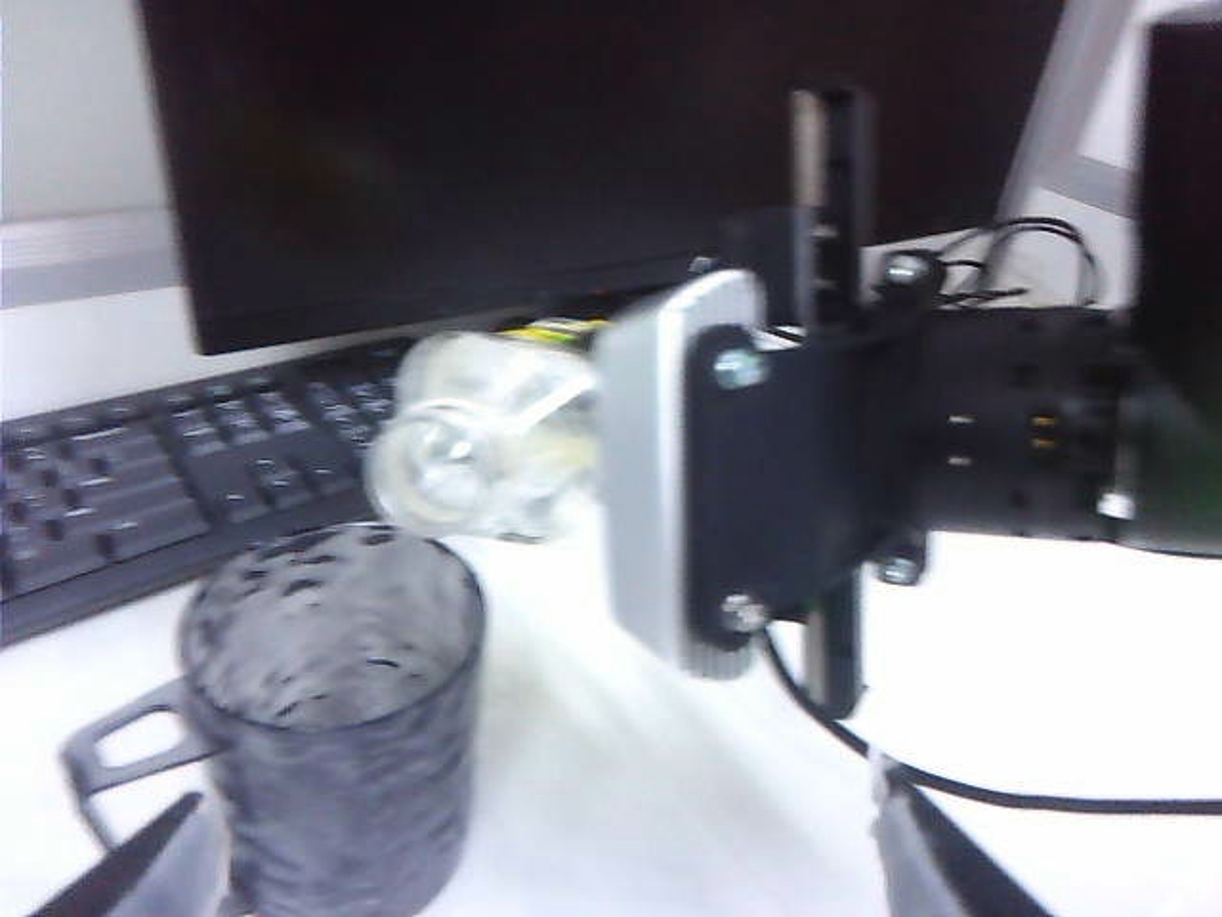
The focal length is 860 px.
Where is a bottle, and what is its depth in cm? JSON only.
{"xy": [480, 461], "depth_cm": 20.3}
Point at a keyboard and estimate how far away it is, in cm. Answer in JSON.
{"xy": [174, 480], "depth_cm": 37.5}
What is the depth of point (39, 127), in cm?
36.9
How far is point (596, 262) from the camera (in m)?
0.446
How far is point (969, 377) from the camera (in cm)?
19.5
